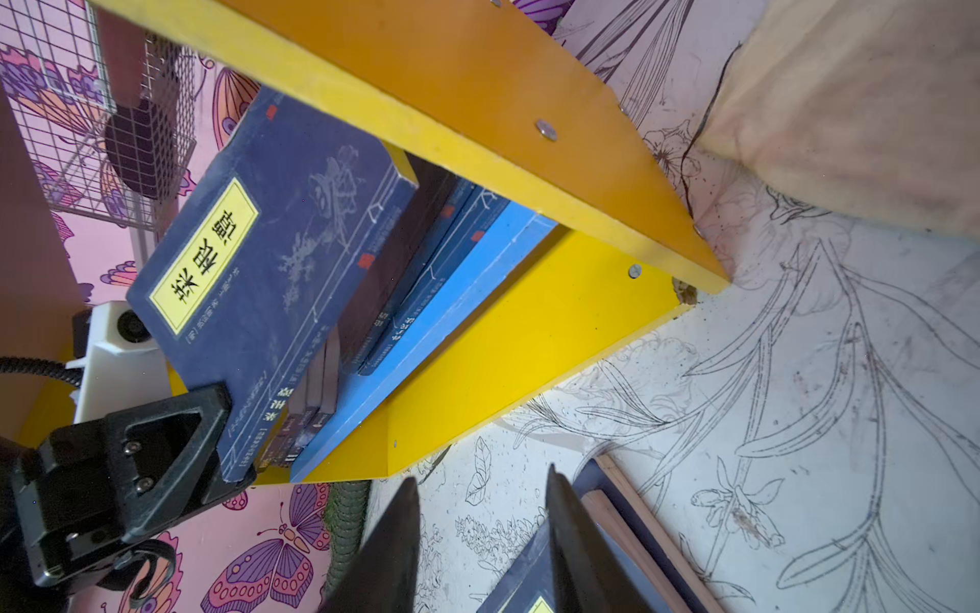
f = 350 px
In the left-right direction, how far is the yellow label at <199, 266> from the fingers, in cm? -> Best guess: 15.9 cm to the left.
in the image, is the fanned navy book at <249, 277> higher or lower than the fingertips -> In the image, the fanned navy book at <249, 277> appears higher than the fingertips.
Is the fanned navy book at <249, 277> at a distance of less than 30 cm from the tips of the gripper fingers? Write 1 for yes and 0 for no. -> 1
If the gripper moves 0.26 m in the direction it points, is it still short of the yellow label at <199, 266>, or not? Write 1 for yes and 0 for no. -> 0
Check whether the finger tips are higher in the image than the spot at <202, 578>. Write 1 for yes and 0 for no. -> 1.
